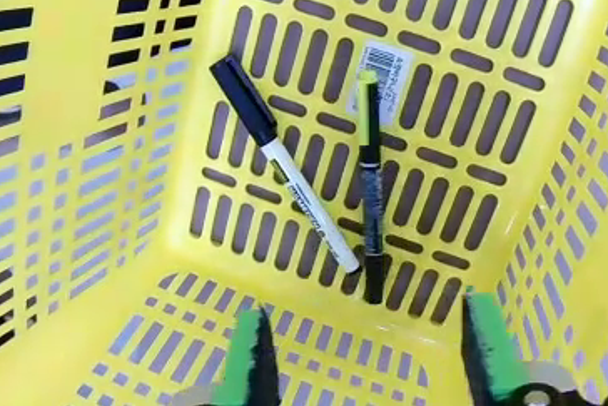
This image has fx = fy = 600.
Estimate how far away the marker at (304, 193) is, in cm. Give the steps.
Physical span: about 13.6 cm
Edges: (221, 61), (354, 272)
Span in the image = sqrt((354 - 221)^2 + (272 - 61)^2) = 249 px
Distance = focal length * physical span / span in the image = 600 * 13.6 / 249 = 32.8 cm
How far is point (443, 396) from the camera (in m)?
0.31
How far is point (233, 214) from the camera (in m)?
0.35
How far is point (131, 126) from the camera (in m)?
0.28
